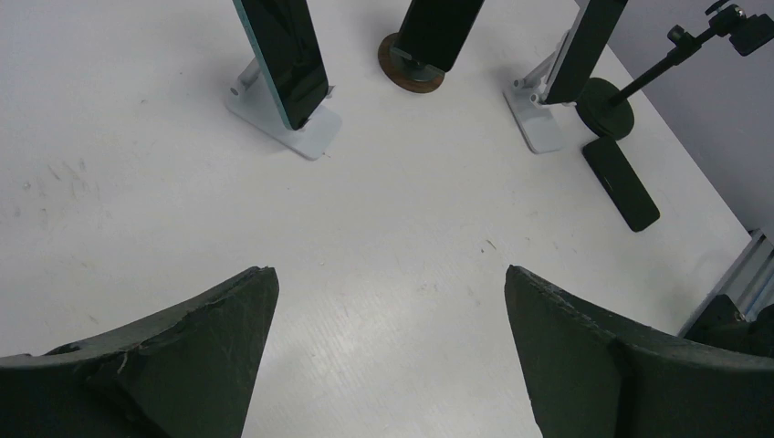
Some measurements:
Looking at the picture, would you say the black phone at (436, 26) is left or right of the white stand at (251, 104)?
right

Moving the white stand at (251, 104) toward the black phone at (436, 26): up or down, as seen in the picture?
up

